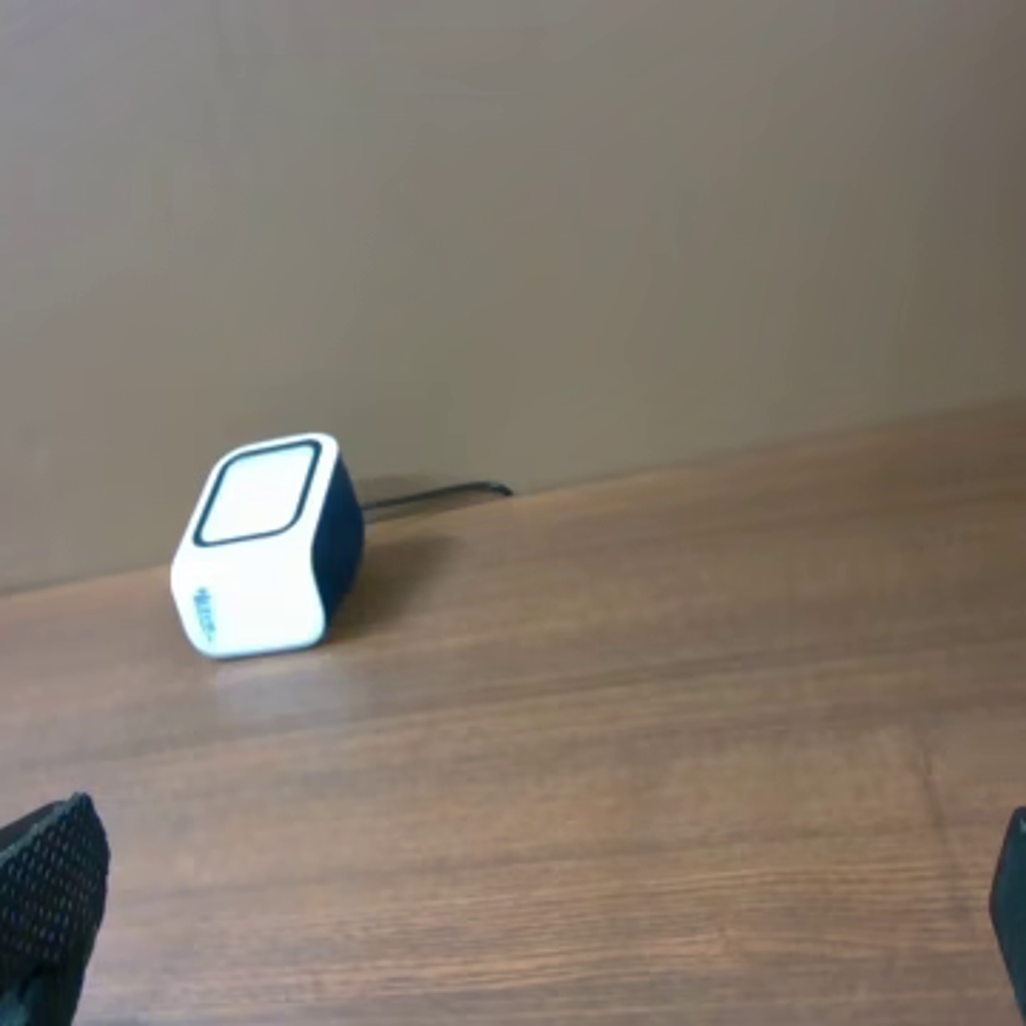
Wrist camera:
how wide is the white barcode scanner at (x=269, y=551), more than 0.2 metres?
No.
